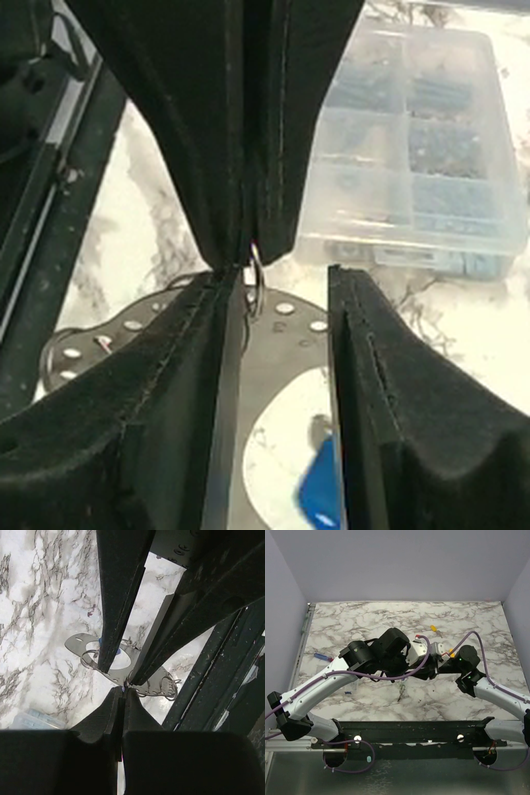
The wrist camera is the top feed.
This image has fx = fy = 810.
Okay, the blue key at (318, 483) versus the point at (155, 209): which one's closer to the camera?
blue key at (318, 483)
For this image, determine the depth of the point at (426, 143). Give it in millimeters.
498
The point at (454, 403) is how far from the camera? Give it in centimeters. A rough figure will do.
8
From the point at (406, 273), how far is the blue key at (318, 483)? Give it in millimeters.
142
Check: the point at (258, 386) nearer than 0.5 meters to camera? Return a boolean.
true
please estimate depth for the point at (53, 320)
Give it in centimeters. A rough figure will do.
45
